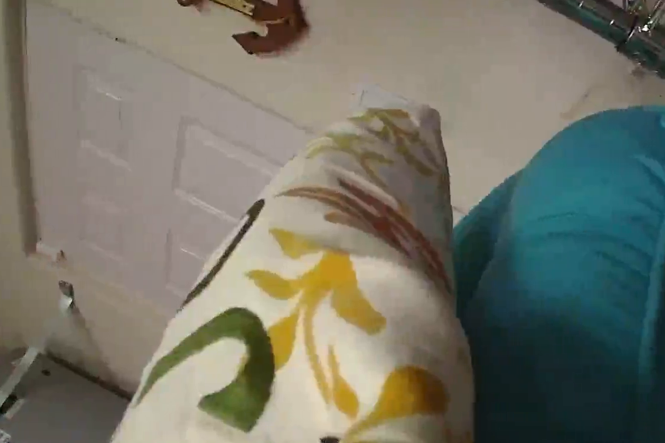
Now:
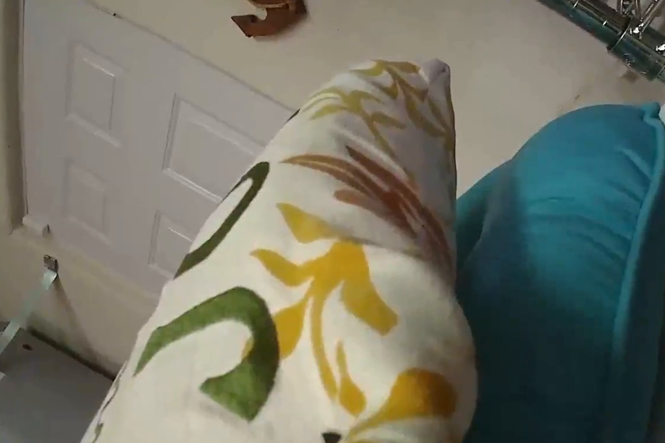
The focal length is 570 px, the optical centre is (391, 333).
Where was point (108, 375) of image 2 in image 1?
[127, 397]
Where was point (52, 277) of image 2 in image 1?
[68, 301]
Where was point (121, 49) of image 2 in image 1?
[125, 72]
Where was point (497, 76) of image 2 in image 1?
[504, 80]
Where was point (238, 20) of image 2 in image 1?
[239, 38]
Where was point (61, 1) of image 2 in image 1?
[64, 28]
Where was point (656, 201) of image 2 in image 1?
out of view
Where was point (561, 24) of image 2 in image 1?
[566, 25]
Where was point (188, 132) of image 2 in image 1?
[196, 152]
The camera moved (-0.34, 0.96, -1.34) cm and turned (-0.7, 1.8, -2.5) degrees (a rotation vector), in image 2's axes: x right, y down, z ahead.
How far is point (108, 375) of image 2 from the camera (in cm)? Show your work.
Match in image 1: (127, 397)
Lens distortion: too large to triangulate
Depth ≈ 202.9 cm
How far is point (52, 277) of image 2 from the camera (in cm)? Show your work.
Match in image 1: (68, 301)
Lens distortion: too large to triangulate
Depth ≈ 169.0 cm
